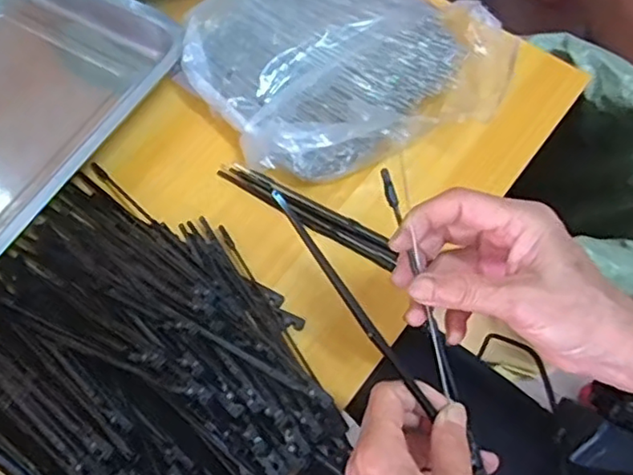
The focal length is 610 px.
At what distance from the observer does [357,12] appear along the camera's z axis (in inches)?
21.43

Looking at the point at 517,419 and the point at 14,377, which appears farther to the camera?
the point at 517,419

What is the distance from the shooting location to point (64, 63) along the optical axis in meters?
0.54

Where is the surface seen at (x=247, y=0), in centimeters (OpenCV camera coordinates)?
(-6.2, -20.1, 53.0)

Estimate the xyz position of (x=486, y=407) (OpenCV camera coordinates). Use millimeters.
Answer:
(123, 126, 456)

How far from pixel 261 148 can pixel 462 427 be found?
0.26 metres

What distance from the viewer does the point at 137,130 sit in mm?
509

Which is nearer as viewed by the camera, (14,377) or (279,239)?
(14,377)

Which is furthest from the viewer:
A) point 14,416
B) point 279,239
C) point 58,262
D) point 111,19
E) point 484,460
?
point 111,19

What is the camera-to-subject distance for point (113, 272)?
1.366 feet

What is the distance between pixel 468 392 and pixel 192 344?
0.693 feet

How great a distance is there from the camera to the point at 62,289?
0.41 metres

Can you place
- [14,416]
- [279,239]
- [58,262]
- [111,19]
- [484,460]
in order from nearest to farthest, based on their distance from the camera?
[484,460], [14,416], [58,262], [279,239], [111,19]

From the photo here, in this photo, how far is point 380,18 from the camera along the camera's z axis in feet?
1.75

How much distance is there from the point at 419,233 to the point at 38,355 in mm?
260

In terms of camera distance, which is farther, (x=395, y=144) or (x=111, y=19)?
(x=111, y=19)

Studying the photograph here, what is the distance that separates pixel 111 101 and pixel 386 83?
0.772ft

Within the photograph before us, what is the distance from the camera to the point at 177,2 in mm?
584

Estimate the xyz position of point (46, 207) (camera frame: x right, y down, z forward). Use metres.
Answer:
(-0.214, -0.023, 0.466)

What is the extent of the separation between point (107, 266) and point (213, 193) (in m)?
0.11

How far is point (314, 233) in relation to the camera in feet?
1.56

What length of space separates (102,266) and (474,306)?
25.3cm

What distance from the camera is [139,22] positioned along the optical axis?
1.717 feet
